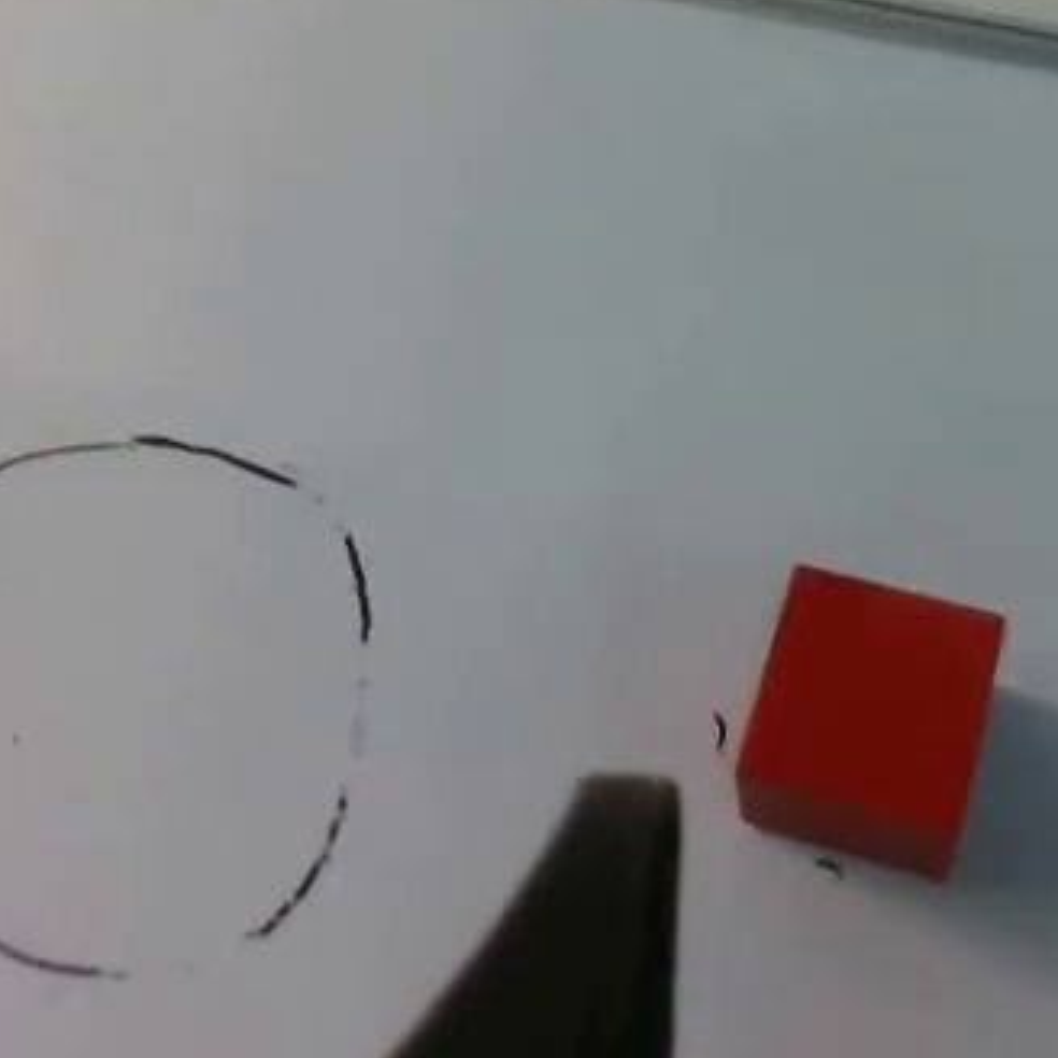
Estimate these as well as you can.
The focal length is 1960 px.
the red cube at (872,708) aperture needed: 5 centimeters
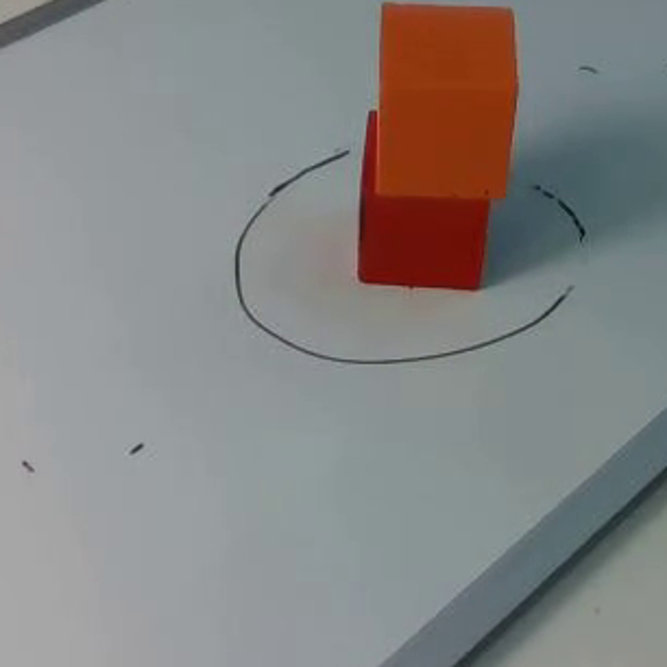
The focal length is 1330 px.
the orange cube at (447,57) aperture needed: 5 centimeters
